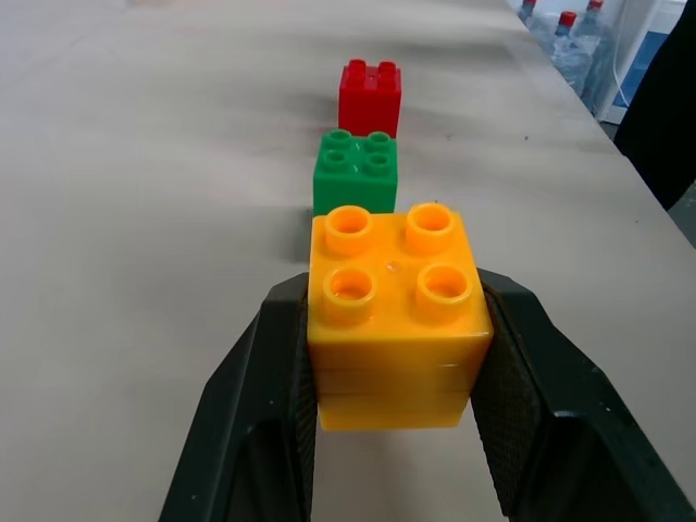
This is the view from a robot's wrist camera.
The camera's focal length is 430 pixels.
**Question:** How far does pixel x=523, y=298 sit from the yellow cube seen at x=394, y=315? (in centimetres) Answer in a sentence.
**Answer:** In the real scene, the yellow cube seen at x=394, y=315 and pixel x=523, y=298 are separated by 2.3 cm, point to point.

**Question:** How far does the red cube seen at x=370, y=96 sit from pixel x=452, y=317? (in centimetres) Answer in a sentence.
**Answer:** In the real scene, pixel x=452, y=317 and the red cube seen at x=370, y=96 are separated by 16.9 cm, point to point.

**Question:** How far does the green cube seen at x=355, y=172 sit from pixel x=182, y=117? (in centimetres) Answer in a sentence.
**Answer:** In the real scene, pixel x=182, y=117 and the green cube seen at x=355, y=172 are separated by 14.5 cm, point to point.

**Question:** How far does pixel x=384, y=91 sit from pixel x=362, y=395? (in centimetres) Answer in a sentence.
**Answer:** In the real scene, pixel x=362, y=395 and pixel x=384, y=91 are separated by 17.0 cm, point to point.

